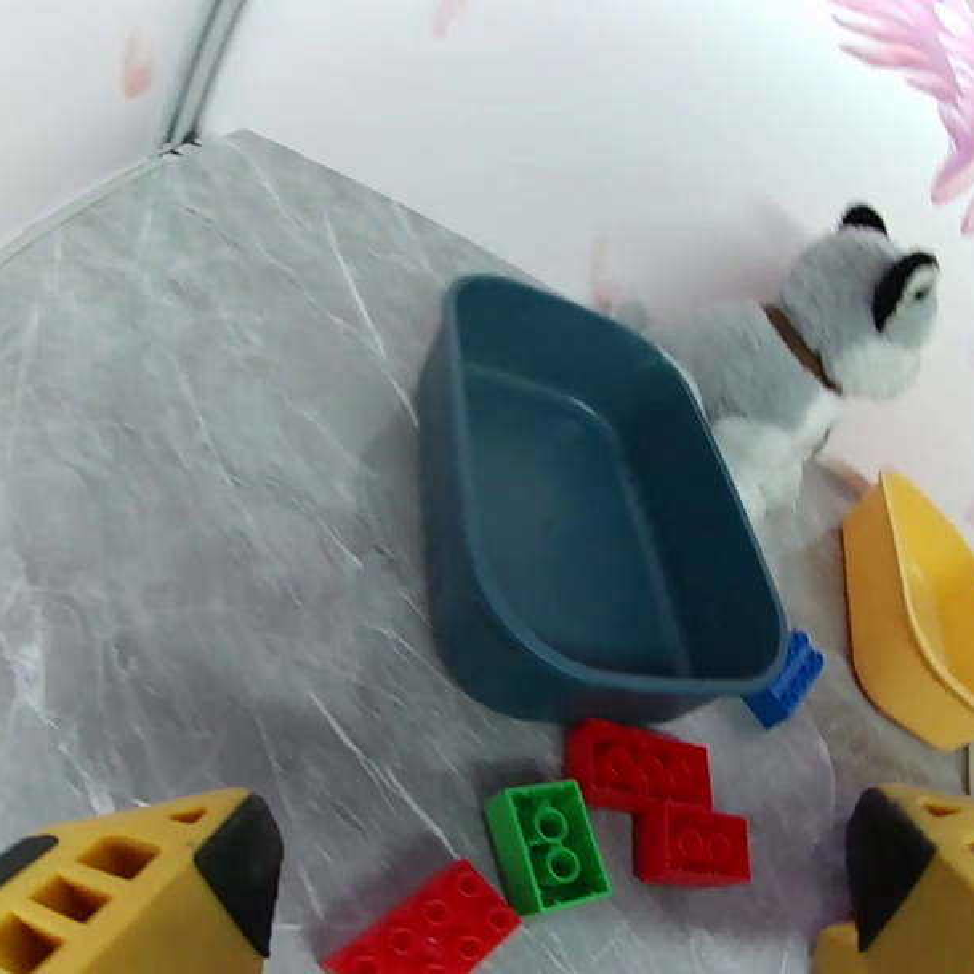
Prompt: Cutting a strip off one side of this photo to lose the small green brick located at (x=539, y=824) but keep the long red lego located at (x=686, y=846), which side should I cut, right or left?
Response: Left

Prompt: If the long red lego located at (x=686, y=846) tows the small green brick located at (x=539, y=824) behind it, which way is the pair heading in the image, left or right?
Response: Right

